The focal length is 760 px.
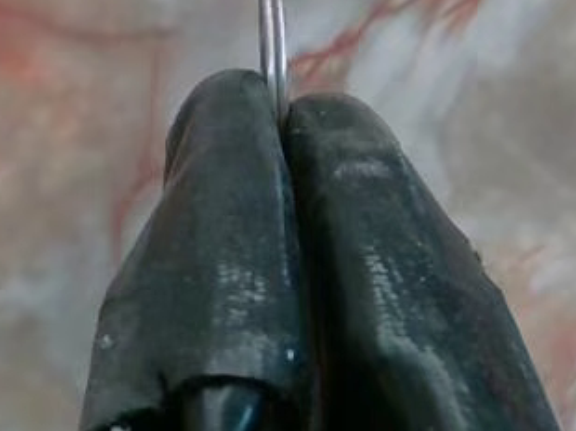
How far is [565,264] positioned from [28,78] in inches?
10.75

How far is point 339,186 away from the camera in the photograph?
0.070 metres

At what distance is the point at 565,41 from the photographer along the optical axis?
0.934 feet

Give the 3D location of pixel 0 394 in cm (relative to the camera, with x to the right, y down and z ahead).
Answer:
(-7.9, 4.9, 20.8)

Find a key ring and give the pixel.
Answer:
(275,38)

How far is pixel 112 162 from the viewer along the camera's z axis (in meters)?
0.196

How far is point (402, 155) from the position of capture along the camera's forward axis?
3.07 inches

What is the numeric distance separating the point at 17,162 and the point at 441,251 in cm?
14.1

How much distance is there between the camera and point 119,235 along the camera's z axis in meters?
0.208

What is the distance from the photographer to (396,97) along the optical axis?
0.802 ft

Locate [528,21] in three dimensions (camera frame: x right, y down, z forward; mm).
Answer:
(85, -69, 266)

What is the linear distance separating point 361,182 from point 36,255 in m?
0.146

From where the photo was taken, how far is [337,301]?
2.44 inches

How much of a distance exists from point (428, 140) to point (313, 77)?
61 mm

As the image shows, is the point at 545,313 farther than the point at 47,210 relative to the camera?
Yes

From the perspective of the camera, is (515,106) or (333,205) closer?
(333,205)

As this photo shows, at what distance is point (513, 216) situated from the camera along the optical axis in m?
0.316

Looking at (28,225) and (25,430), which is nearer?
(28,225)
